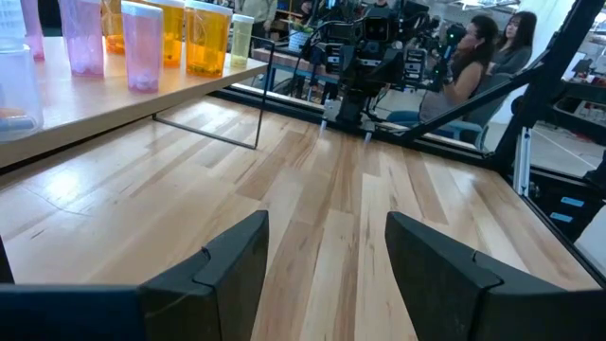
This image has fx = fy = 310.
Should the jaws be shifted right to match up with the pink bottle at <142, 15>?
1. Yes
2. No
2
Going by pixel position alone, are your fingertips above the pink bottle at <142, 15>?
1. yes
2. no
2
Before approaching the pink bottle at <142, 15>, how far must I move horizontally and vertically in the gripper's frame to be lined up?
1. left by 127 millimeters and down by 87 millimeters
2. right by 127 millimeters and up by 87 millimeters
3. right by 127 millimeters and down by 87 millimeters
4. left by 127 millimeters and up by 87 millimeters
4
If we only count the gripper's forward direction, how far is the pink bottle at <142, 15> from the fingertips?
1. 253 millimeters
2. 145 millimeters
2
